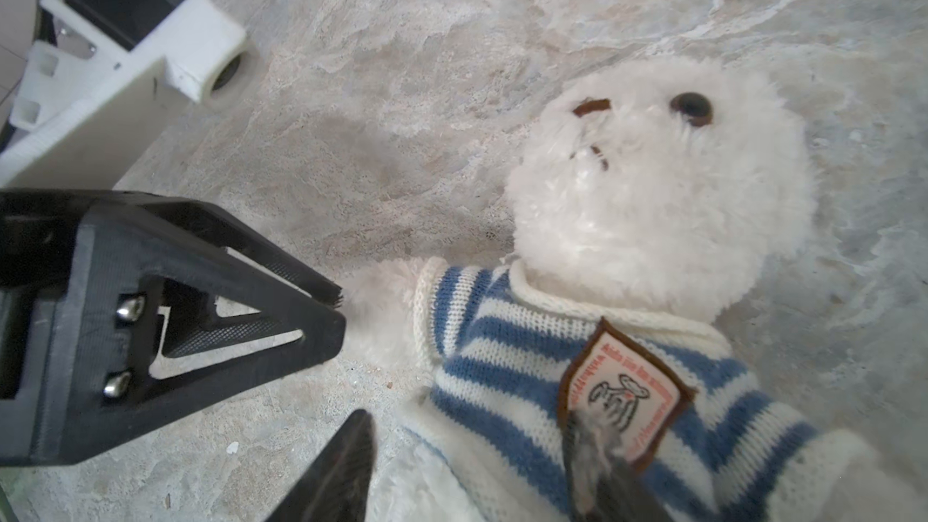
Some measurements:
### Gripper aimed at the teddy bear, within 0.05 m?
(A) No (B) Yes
(A) No

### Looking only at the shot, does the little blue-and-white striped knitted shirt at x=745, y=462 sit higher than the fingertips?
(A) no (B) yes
(A) no

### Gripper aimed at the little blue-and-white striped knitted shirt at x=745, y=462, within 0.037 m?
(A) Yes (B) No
(B) No

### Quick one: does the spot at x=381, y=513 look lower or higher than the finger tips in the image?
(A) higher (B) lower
(B) lower

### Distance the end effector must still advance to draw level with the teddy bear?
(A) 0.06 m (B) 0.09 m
(A) 0.06 m

